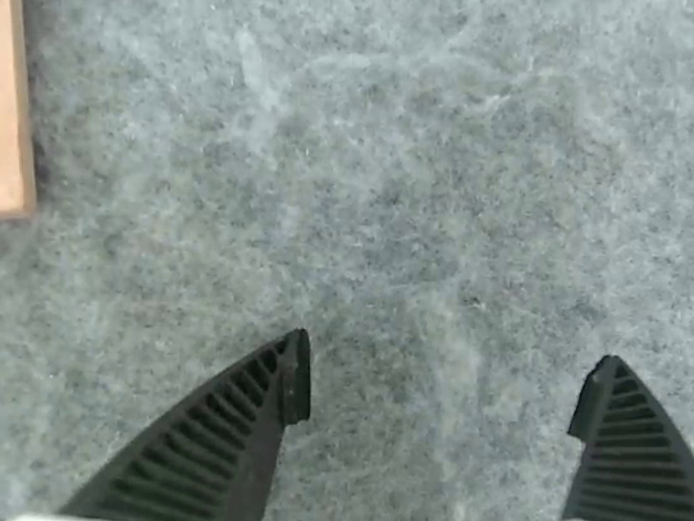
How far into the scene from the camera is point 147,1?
0.466 feet

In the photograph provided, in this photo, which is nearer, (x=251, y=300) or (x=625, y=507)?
(x=625, y=507)

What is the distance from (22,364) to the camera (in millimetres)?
125

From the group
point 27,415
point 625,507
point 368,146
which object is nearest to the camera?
point 625,507

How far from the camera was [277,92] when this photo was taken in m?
0.147

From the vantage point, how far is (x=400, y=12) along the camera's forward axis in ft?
0.518

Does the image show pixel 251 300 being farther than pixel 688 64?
No

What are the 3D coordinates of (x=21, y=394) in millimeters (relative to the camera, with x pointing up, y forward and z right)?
(-29, 125, -70)

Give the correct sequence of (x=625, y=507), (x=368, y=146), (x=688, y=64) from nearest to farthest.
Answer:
(x=625, y=507), (x=368, y=146), (x=688, y=64)

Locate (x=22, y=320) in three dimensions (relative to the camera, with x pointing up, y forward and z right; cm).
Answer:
(-1.3, 12.6, -7.1)

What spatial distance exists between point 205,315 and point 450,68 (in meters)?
0.094

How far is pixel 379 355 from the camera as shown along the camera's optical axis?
0.146 m

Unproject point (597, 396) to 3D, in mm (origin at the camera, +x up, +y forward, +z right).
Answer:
(-26, 111, 48)

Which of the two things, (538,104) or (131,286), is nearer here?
(131,286)

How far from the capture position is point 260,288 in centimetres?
14.0

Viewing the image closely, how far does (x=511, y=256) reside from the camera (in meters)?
0.159

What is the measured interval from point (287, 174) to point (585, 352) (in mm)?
96

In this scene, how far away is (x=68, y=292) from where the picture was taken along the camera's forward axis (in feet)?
0.424

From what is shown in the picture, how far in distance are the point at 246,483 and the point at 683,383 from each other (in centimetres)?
13.8

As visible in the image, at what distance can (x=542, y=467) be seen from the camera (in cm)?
15.4

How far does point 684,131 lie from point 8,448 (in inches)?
7.94

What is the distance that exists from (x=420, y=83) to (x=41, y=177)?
0.319 ft

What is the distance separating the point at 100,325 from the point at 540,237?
0.382 ft
